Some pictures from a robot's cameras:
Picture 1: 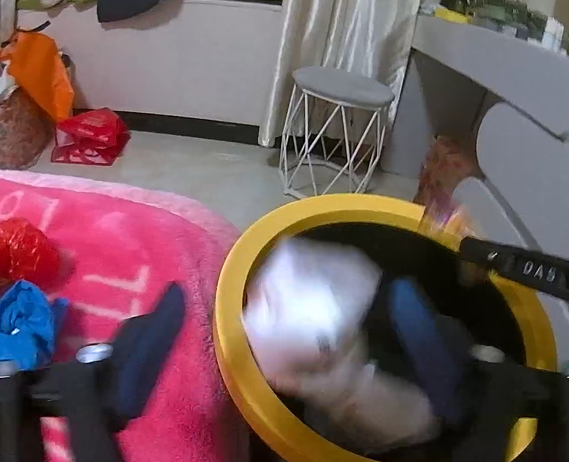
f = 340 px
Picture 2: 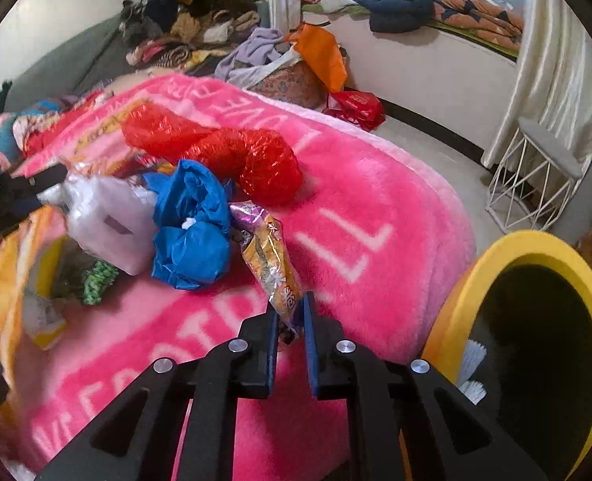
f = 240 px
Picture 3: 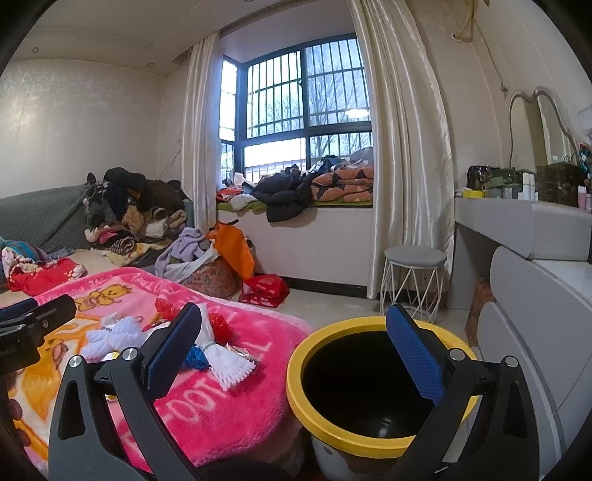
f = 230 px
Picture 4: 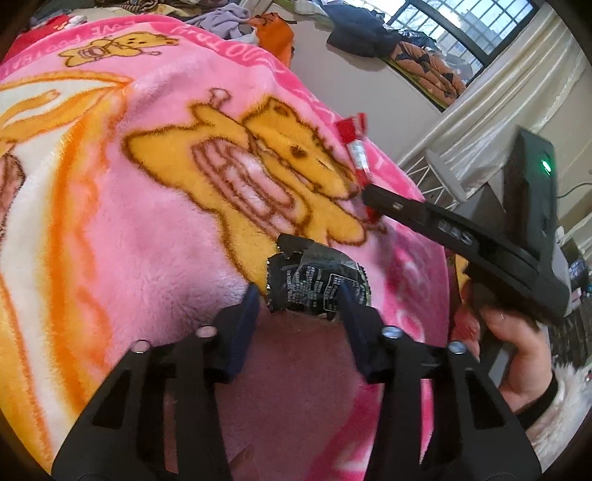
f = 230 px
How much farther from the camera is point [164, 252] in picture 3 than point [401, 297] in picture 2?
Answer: 1341 mm.
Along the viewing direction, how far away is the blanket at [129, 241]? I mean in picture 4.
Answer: About 83 mm.
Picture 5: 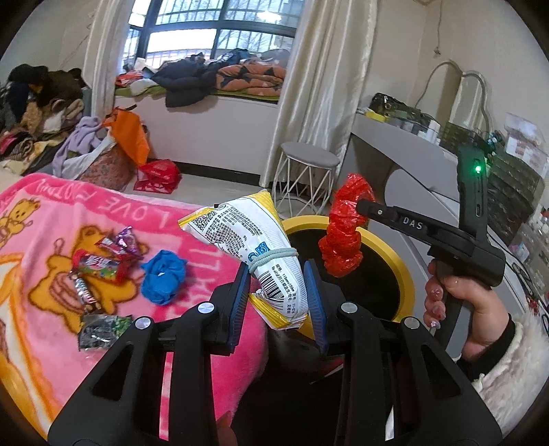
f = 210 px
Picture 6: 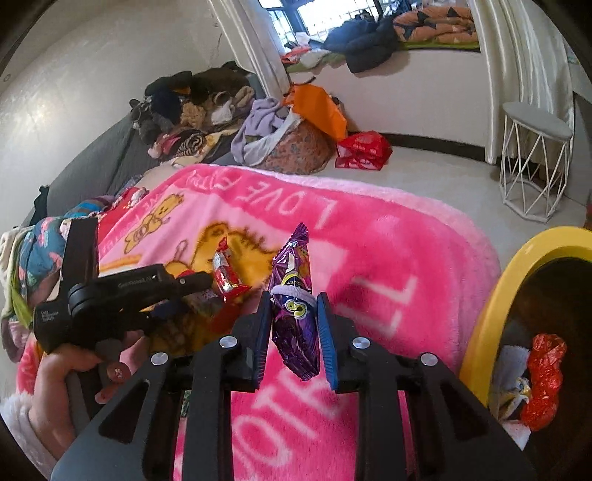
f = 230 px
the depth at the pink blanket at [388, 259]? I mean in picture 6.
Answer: About 177 mm.
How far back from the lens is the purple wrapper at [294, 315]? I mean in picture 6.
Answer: About 106 mm.
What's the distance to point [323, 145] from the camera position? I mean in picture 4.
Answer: About 247 mm.
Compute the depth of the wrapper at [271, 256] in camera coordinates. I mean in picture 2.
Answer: About 109 mm.
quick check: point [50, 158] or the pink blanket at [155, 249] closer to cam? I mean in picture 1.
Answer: The pink blanket at [155, 249].
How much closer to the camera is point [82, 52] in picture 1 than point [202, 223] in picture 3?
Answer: 701 mm.
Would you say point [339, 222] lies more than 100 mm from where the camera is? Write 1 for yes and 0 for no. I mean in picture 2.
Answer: 1
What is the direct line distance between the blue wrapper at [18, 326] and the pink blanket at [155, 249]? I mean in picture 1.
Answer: About 127 mm.
